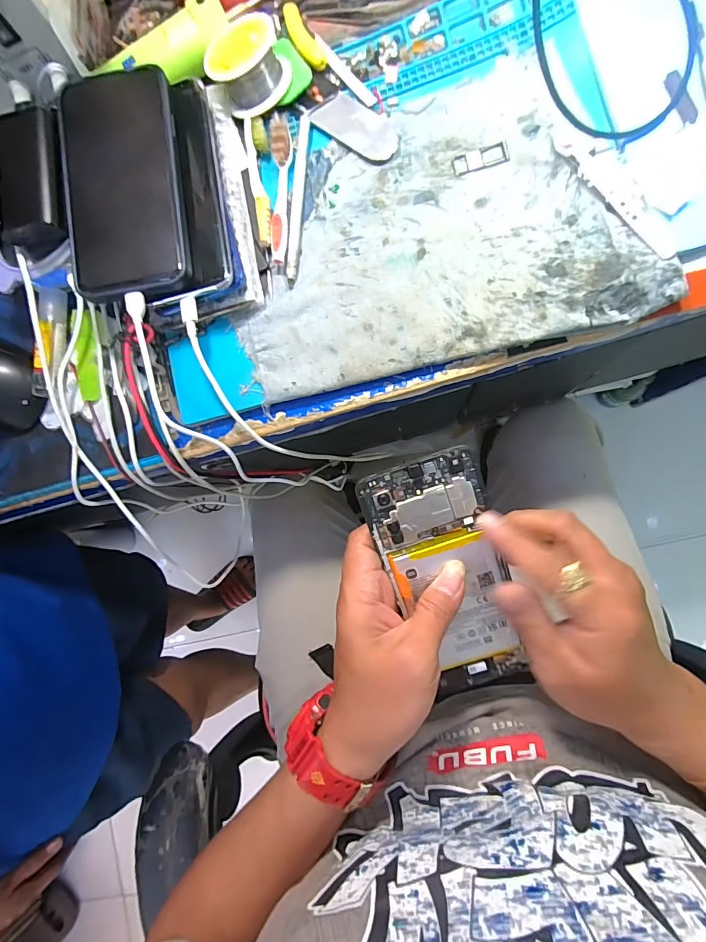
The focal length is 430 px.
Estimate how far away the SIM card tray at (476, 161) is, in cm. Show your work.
Edges: (452, 167), (508, 150)
Physical size across the line of sight ≈ 4.2 cm
Size in the image = √((508 - 452)² + (167 - 150)²) = 59 px
Distance from the camera = focal length · physical size / size in the image = 430 · 4.2 / 59 = 30.6 cm
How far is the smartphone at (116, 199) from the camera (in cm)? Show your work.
Edges: (119, 71), (146, 295)
Physical size across the line of sight ≈ 15.9 cm
Size in the image = √((146 - 119)² + (295 - 71)²) = 226 px
Distance from the camera = focal length · physical size / size in the image = 430 · 15.9 / 226 = 30.3 cm
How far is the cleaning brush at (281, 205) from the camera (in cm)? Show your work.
Edges: (280, 113), (283, 290)
Physical size across the line of sight ≈ 13.1 cm
Size in the image = √((283 - 280)² + (290 - 113)²) = 177 px
Distance from the camera = focal length · physical size / size in the image = 430 · 13.1 / 177 = 31.8 cm
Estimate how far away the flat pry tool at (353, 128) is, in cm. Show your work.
Edges: (321, 105), (397, 152)
Physical size across the line of sight ≈ 6.6 cm
Size in the image = √((397 - 321)² + (152 - 105)²) = 89 px
Distance from the camera = focal length · physical size / size in the image = 430 · 6.6 / 89 = 31.9 cm
